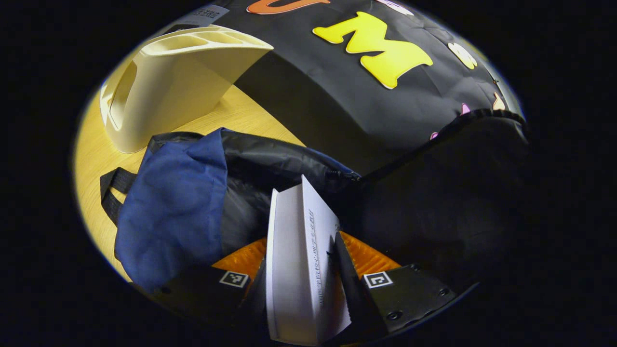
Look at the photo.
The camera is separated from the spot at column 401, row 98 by 13.2in.
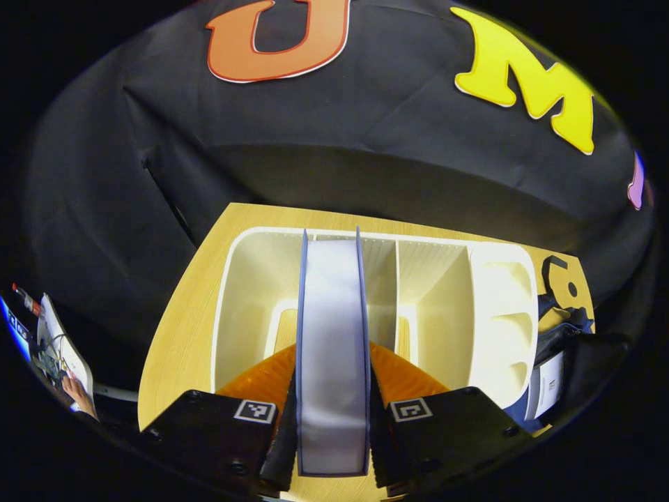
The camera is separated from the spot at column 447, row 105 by 9.6in.
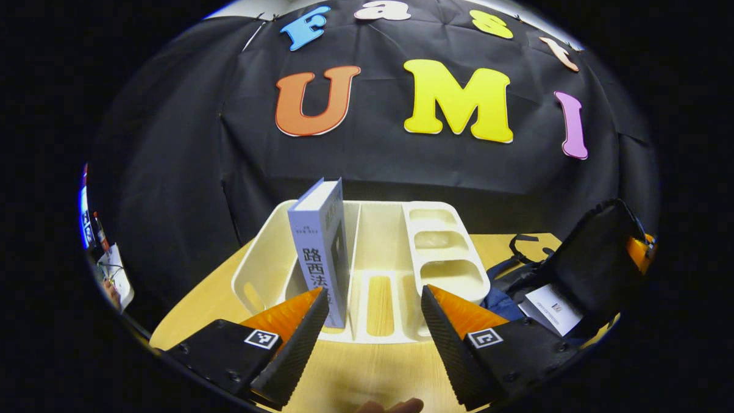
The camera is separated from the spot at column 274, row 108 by 21.1in.
